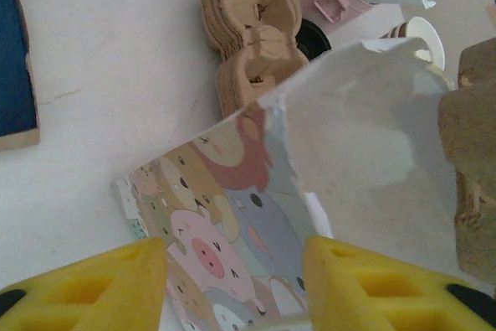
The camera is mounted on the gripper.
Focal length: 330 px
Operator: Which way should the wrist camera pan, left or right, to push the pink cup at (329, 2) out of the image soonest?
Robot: Left
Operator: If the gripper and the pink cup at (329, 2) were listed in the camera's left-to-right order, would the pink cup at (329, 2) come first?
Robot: No
